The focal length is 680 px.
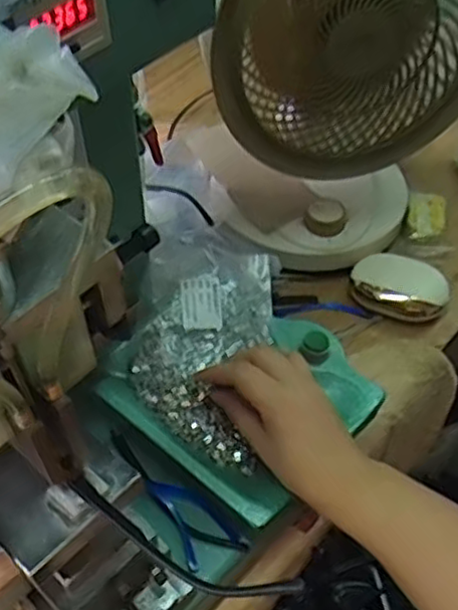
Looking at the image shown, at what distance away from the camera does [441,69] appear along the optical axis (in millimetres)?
576

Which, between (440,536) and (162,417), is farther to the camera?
(162,417)

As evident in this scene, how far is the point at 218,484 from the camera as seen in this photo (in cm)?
46.6

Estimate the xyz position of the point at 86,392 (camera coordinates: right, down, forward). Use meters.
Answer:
(-0.110, 0.068, 0.518)

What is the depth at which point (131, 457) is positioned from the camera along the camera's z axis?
1.659 feet

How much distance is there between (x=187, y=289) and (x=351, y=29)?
0.741 feet

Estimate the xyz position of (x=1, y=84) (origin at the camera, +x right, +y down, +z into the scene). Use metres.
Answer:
(-0.060, -0.058, 0.182)

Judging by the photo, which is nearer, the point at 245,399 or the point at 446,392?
the point at 245,399

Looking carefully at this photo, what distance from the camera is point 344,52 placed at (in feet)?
1.790

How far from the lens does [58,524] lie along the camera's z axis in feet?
1.068

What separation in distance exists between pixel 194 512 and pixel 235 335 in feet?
0.457

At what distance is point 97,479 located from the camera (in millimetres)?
337

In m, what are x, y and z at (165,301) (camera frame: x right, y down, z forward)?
(-0.049, -0.002, 0.526)

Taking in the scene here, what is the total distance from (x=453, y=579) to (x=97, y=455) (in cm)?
22.7

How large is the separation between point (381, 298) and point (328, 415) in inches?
8.76

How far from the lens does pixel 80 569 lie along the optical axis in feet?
1.187

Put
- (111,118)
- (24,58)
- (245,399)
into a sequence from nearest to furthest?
(24,58) < (111,118) < (245,399)

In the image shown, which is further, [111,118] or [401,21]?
[401,21]

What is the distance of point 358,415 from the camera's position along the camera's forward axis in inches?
20.24

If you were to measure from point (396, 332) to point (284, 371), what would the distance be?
0.755ft

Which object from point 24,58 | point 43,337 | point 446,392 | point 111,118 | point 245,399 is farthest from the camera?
point 446,392

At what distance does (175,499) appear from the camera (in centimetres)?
48.0

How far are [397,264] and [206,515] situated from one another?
0.318 m
